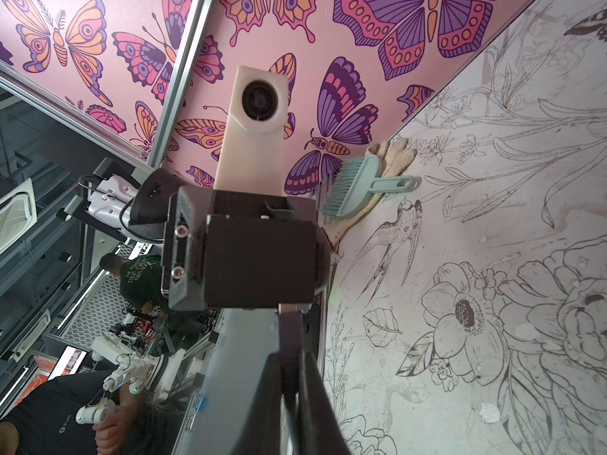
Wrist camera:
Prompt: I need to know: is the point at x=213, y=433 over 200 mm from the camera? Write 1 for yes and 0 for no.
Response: 1

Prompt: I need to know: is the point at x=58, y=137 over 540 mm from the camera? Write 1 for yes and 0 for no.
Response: 1

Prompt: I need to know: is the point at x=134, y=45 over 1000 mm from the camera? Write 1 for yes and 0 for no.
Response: 0

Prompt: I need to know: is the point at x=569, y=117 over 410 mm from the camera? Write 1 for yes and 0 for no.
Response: 0

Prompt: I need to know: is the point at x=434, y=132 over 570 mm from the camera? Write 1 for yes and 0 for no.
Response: 0

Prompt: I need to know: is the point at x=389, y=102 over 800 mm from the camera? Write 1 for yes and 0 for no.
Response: 0

